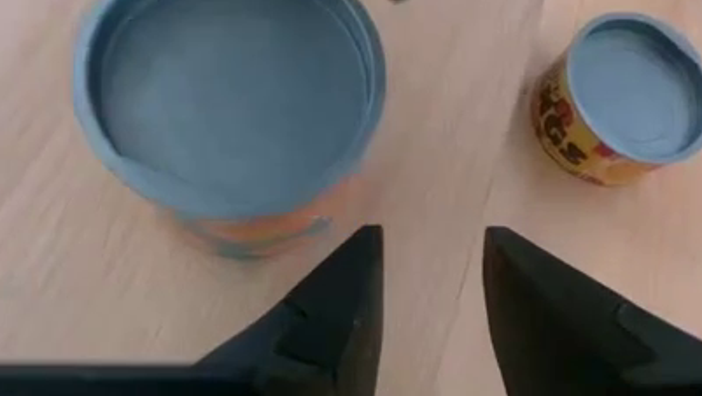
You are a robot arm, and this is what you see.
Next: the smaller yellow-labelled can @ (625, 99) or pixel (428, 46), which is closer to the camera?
Pixel (428, 46).
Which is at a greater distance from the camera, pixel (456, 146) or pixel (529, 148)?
Pixel (529, 148).
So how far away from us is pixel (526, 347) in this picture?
Approximately 8.2 cm.
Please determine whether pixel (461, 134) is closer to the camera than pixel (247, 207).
No.
